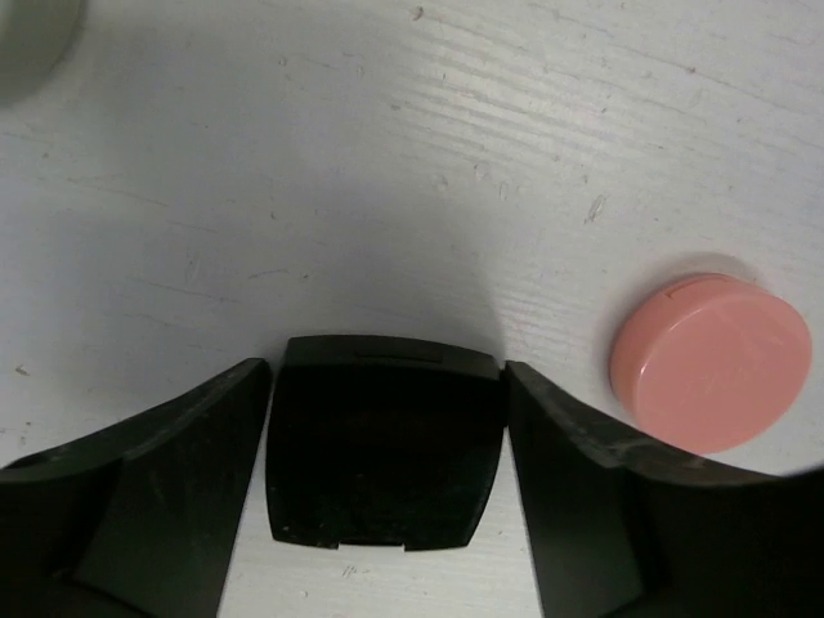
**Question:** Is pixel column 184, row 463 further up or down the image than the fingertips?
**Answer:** Down.

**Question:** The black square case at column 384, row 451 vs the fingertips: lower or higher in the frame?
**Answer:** Lower.

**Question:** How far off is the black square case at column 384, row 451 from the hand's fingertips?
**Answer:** 2.4 cm.

